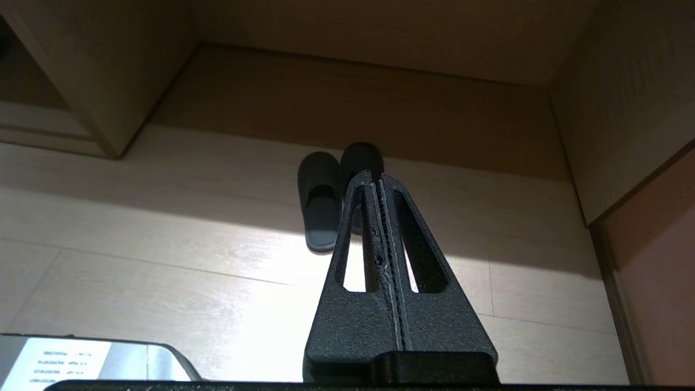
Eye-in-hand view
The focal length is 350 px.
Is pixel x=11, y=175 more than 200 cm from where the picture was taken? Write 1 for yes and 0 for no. 0
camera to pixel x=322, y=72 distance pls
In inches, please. 43.9
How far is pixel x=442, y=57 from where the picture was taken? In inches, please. 43.0
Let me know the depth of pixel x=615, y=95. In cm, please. 79.8
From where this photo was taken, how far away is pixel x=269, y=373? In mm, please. 631
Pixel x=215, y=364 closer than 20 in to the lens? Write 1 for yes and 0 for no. 0
